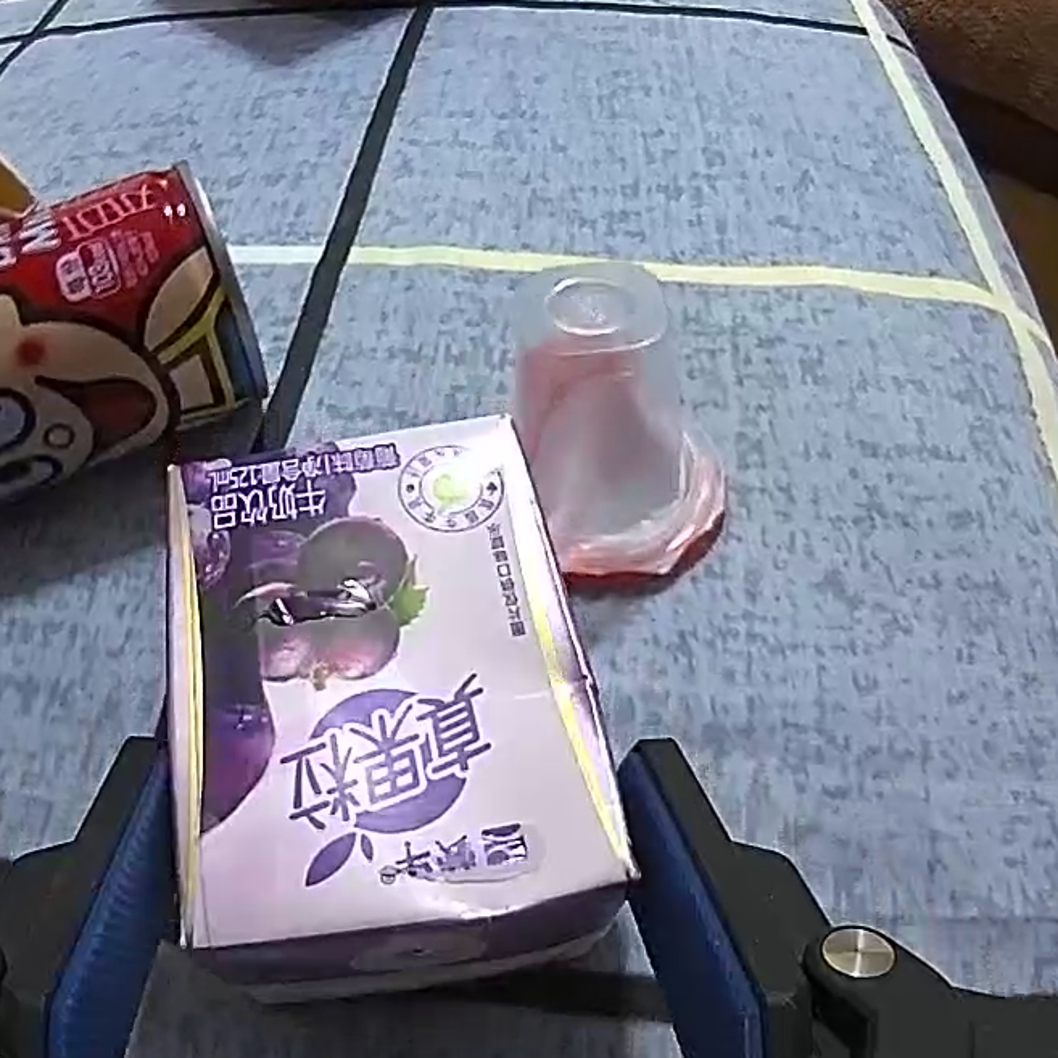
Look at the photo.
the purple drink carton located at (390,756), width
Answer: 4.9cm.
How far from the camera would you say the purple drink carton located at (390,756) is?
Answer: 11.0cm.
